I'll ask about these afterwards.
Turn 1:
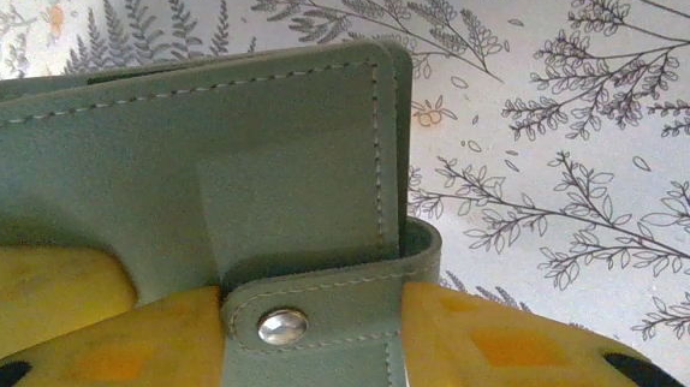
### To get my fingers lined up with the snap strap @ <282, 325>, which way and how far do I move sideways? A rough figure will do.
6 mm left

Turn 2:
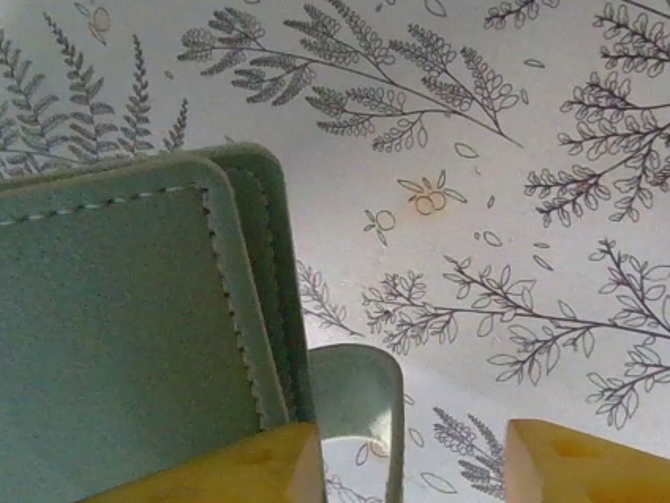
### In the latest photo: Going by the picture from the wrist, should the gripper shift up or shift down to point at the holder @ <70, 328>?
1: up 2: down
1

